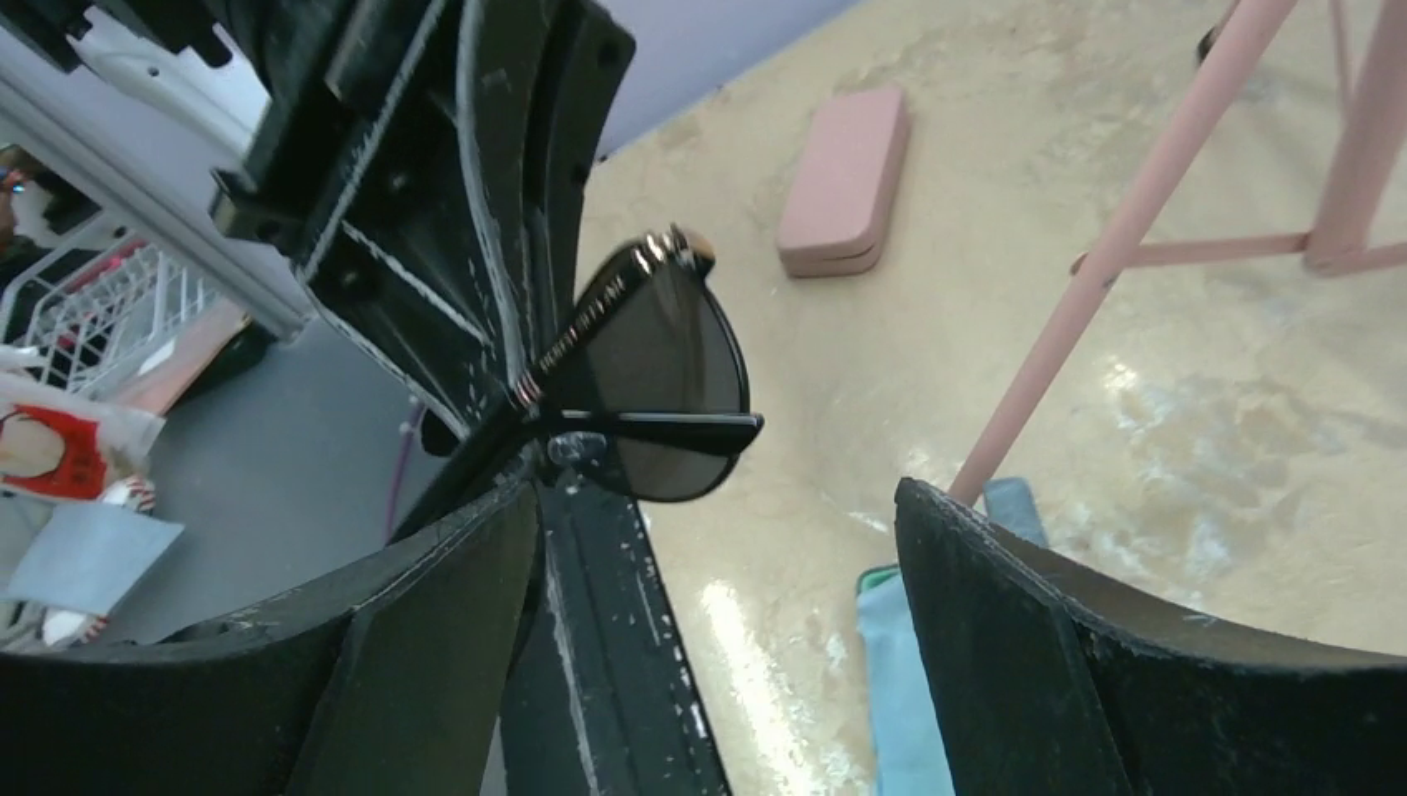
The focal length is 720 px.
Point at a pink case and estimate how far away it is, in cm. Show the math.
Pixel: (845, 179)
Endpoints: (794, 170), (896, 193)
Size in pixels = sqrt((896 - 794)^2 + (193 - 170)^2) = 105 px
Actual size: about 7.6 cm
Distance = focal length * actual size / size in pixels = 720 * 7.6 / 105 = 52.1 cm
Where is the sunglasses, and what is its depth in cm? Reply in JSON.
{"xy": [664, 382], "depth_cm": 12.9}
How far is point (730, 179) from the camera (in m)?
0.60
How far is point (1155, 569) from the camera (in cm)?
31.3
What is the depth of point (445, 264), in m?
0.18
